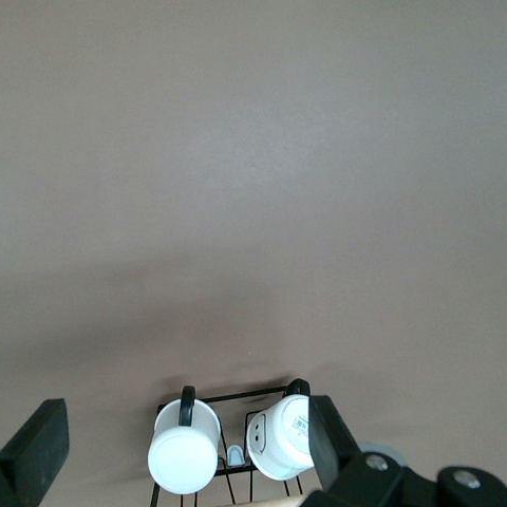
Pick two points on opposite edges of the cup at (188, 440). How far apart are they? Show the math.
Real size: about 8.1 cm
Endpoints: (153, 436), (217, 444)
Apparent size = sqrt((217 - 153)^2 + (444 - 436)^2) = 64 px
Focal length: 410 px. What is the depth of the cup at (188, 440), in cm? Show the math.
Depth = focal length * real size / apparent size = 410 * 8.1 / 64 = 51.9 cm
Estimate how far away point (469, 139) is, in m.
0.600
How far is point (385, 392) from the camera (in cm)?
65.6
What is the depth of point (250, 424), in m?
0.596
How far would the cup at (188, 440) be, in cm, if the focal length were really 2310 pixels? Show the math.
Depth = focal length * real size / apparent size = 2310 * 8.1 / 64 = 292.4 cm
